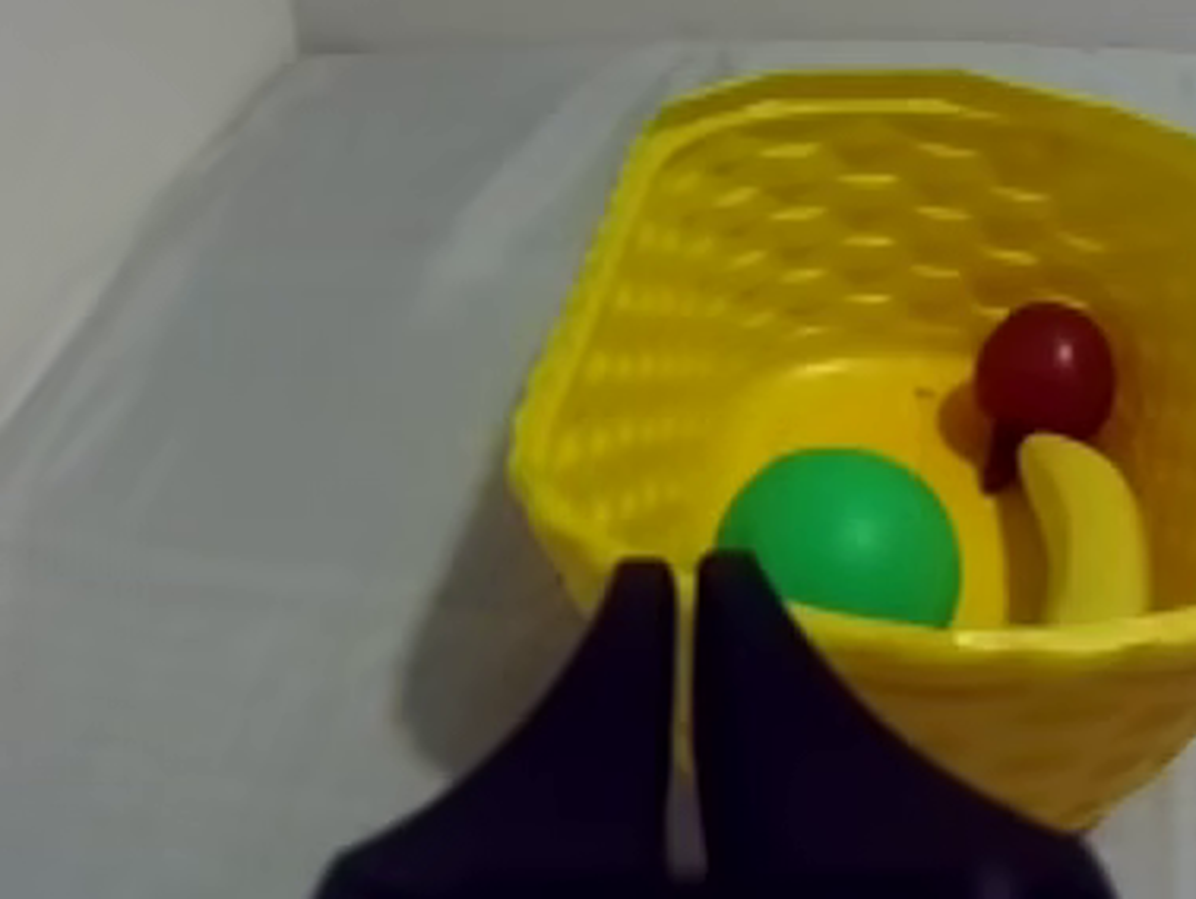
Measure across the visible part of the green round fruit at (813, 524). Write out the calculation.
Physical size ≈ 6.4 cm
Endpoints: (728, 508), (958, 552)
Apparent size = √((958 − 728)² + (552 − 508)²) = 234 px
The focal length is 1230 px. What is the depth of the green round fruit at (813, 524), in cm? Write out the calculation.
Distance = focal length × physical size ÷ apparent size = 1230 × 6.4 ÷ 234 = 33.6 cm
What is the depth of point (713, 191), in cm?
39.8
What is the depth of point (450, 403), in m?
0.452
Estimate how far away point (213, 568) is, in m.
0.398
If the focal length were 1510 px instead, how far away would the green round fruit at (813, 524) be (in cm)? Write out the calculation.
Distance = focal length × physical size ÷ apparent size = 1510 × 6.4 ÷ 234 = 41.3 cm
